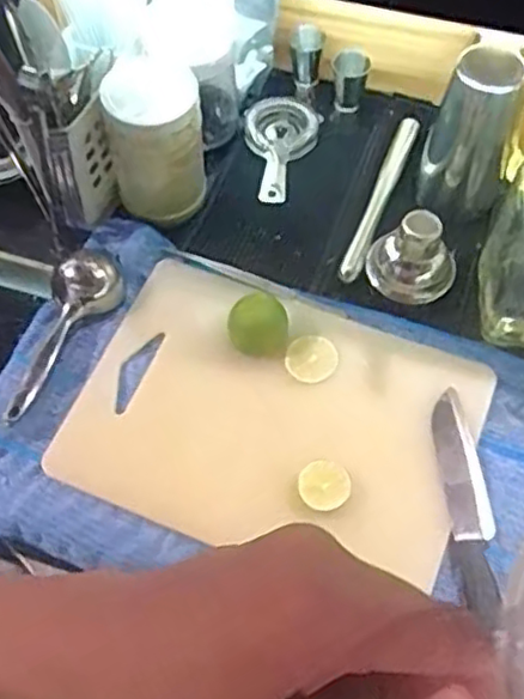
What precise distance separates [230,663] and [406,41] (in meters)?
0.766

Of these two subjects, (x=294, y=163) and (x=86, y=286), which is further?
(x=294, y=163)

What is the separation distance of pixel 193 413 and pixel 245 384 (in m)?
0.055

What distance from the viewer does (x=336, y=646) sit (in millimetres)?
201

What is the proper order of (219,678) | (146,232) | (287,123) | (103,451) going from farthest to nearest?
(287,123) > (146,232) > (103,451) > (219,678)

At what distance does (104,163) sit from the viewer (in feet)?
2.501

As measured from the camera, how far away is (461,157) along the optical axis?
0.744 m

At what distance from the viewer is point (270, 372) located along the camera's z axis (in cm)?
69.7

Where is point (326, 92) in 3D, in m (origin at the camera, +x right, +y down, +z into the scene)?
(0.073, -0.293, 0.870)

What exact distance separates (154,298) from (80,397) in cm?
12.2

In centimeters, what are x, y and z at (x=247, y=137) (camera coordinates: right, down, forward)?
(-1.7, -23.6, 84.5)

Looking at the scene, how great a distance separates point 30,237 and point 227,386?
1.044 feet

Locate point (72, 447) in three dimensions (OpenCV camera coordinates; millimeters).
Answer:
(-170, 88, 675)

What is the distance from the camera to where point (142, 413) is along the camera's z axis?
69.3cm

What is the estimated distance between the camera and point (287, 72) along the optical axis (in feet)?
2.794

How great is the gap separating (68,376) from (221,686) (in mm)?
538

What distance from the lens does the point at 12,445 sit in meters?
0.680

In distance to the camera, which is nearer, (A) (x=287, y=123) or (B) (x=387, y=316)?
(B) (x=387, y=316)

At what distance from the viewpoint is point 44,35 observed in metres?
0.717

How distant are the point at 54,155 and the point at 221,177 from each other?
194mm

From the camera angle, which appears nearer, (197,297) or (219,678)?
(219,678)

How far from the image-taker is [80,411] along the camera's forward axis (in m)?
0.686

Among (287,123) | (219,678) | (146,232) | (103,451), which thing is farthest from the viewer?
(287,123)
